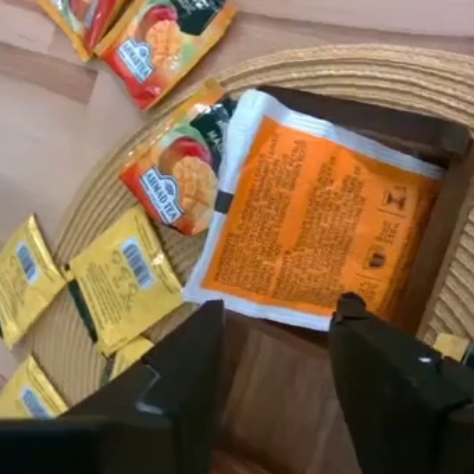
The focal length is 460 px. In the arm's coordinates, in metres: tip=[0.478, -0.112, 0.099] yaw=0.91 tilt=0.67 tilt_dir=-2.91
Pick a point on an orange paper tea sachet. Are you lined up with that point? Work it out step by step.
Orange paper tea sachet: pixel (325, 196)
Where the gripper would land, going straight down: (388, 298)
Error right in the picture ~ -0.003 m
Error up in the picture ~ 0.036 m
Picture right, in the arm's axes = (cos(yaw), sin(yaw)) = (cos(0.91), sin(0.91)) = (0.614, 0.790)
Picture up, in the arm's axes = (-sin(yaw), cos(yaw)) = (-0.790, 0.614)
Move = error right * picture right + error up * picture up = -0.003 * (0.614, 0.790) + 0.036 * (-0.790, 0.614) = (-0.030, 0.020) m
Target = tip + move = (0.478, -0.112) + (-0.030, 0.020) = (0.448, -0.092) m
Distance to move = sqrt((-0.030)**2 + 0.020**2) = 0.036 m
Lined up (within 0.02 m)? 0.036 >= 0.02, so no
